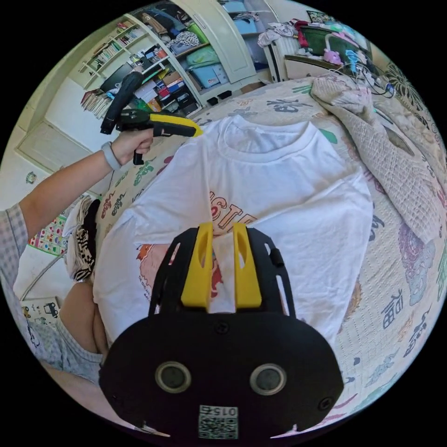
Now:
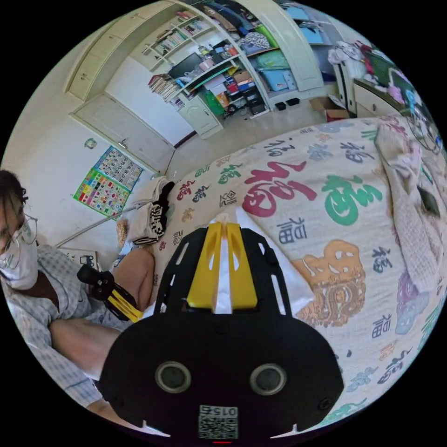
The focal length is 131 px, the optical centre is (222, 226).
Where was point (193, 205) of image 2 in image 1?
[112, 219]
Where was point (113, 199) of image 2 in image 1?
[58, 235]
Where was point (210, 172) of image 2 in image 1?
[127, 177]
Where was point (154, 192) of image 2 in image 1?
[78, 216]
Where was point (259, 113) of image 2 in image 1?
[192, 112]
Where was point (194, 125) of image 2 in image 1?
hidden
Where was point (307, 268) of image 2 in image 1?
hidden
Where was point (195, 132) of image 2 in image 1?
hidden
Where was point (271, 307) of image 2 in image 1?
on the gripper
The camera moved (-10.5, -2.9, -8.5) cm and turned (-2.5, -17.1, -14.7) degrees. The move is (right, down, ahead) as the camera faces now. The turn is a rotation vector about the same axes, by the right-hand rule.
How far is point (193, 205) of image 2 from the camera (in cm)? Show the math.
Match in image 1: (112, 219)
Lens distortion: too large to triangulate
Depth ≈ 49.3 cm
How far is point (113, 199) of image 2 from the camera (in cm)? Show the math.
Match in image 1: (58, 235)
Lens distortion: too large to triangulate
Depth ≈ 128.4 cm
